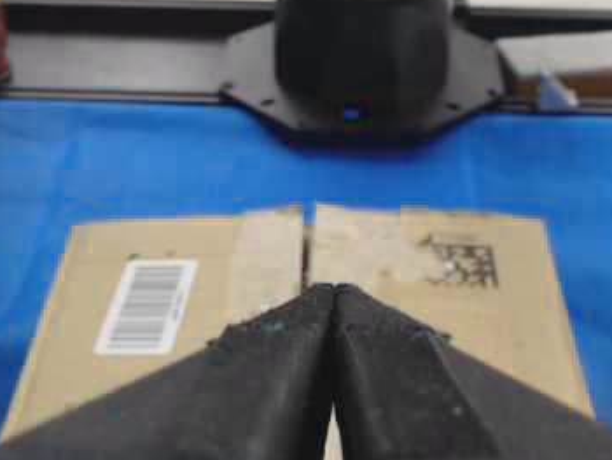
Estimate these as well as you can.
camera to the point at (219, 188) distance pls
(in cm) Number only.
=> 51.9
What distance is there between the point at (203, 189) and the point at (200, 195)? (in cm) Number only.
=> 0.6
For this image, determine the depth of the point at (387, 97). (in cm) Number only.
=> 57.2
